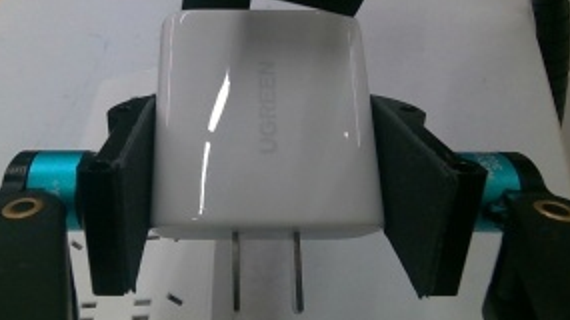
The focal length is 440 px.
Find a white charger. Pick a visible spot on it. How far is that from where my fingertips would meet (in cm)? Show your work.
Where the fingertips would meet: pixel (259, 154), depth ~ 11.4 cm
White charger: pixel (267, 163), depth ~ 8.2 cm
Forward = object depth - fingertip depth = 8.2 - 11.4 = -3.2 cm
Right of the fingertips ~ -0.1 cm
Down from the fingertips ~ 0.0 cm
Distance = sqrt(forward**2 + right**2 + down**2) = sqrt((-3.2)**2 + (-0.1)**2 + 0.0**2) = 3.2 cm
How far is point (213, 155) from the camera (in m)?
0.08
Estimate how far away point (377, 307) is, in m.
0.18
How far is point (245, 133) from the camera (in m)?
0.08
